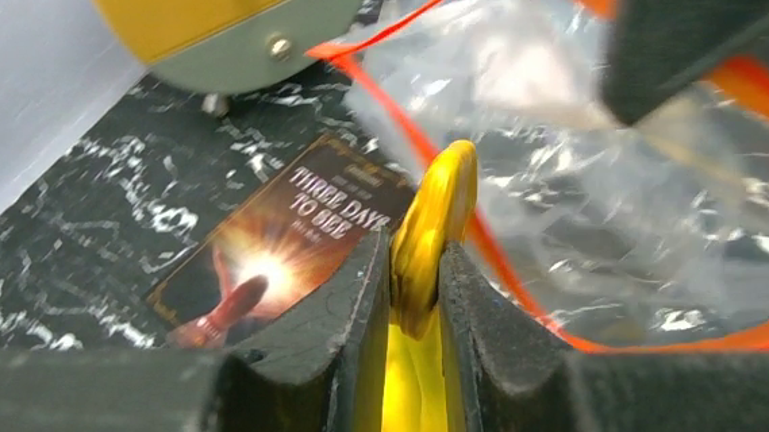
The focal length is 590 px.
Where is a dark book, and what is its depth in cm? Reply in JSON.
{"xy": [275, 250], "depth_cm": 45.3}
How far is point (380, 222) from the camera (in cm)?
44.4
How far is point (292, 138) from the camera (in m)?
0.540
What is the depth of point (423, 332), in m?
0.143
